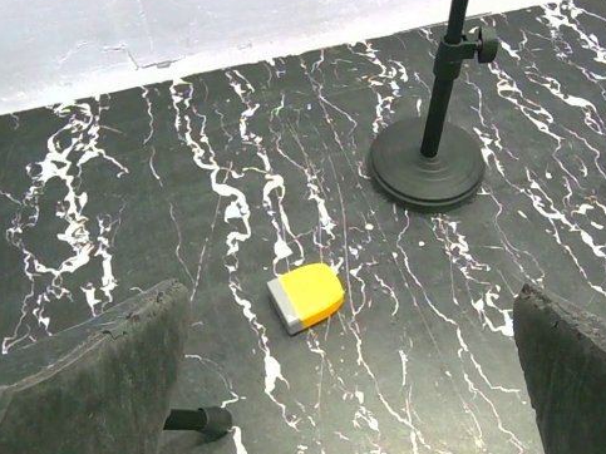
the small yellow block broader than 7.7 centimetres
No.
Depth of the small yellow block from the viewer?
42.4 centimetres.
